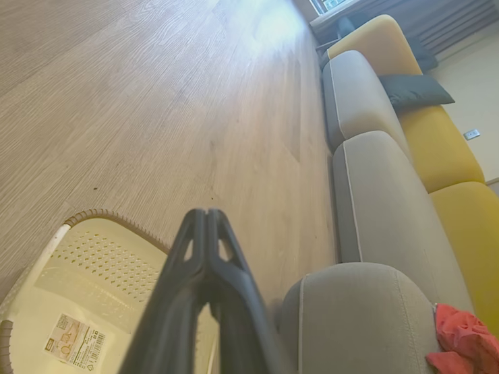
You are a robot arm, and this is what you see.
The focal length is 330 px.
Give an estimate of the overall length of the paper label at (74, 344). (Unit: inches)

about 3.1 in

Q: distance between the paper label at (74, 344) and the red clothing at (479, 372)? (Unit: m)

about 0.668 m

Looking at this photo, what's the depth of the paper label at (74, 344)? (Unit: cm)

about 47.4 cm

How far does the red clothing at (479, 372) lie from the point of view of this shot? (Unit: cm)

about 54.0 cm

